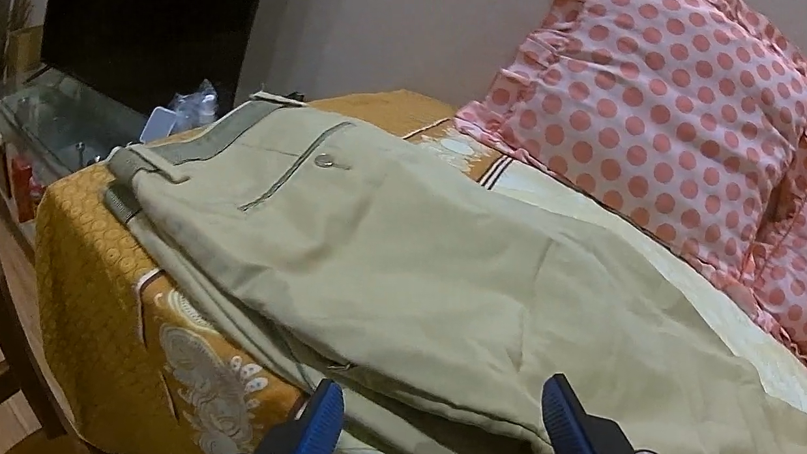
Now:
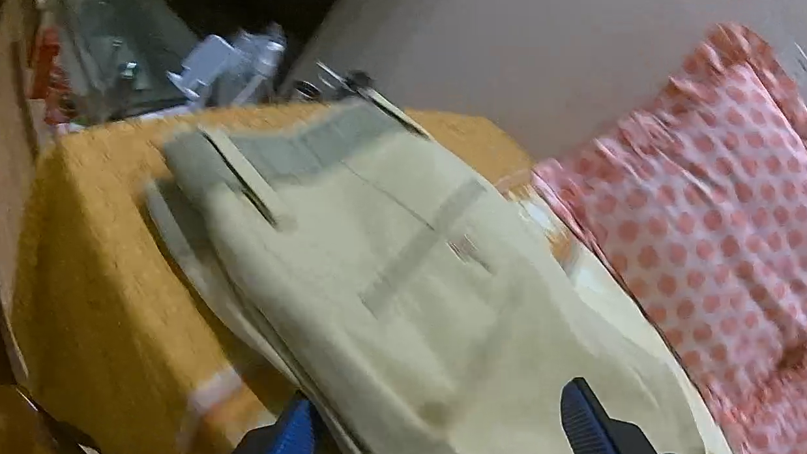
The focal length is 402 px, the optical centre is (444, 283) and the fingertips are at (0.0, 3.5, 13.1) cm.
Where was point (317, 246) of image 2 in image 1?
[211, 189]
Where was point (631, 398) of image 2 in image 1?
[539, 244]
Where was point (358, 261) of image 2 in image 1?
[244, 192]
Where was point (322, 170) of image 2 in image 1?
[219, 150]
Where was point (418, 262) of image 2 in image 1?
[286, 178]
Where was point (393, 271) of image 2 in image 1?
[270, 190]
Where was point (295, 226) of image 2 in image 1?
[191, 180]
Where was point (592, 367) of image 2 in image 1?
[481, 224]
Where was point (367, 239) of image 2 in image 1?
[253, 179]
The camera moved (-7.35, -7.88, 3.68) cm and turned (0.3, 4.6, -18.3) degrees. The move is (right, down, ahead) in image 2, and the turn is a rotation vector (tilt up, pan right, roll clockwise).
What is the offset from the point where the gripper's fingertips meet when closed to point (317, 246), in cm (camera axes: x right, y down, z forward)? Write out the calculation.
Same point in image 1: (211, 189)
Lens distortion: too large to triangulate
Depth by eye ≈ 14.2 cm
Right of the camera = (x − centre x) × depth ÷ focal length = (317 − 444) × 14.2 ÷ 402 = -4.5 cm
Down from the camera = (y − centre y) × depth ÷ focal length = (246 − 283) × 14.2 ÷ 402 = -1.3 cm
Offset = (right, down, depth) − fingertips = (-4.5, -1.3, 14.2) − (0.0, 3.5, 13.1) = (-4.5, -4.8, 1.1) cm
If I closed now, would that point be between the fingertips? no
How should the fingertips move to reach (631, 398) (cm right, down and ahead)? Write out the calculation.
Same point in image 1: (539, 244)
Lens distortion: too large to triangulate
Depth by eye ≈ 23.7 cm
Right of the camera ≈ 12.4 cm
Down from the camera ≈ 7.6 cm
Offset = (right, down, depth) − fingertips = (12.4, 7.6, 23.7) − (0.0, 3.5, 13.1) = (12.4, 4.1, 10.6) cm
If I closed now, would that point be between the fingertips? no
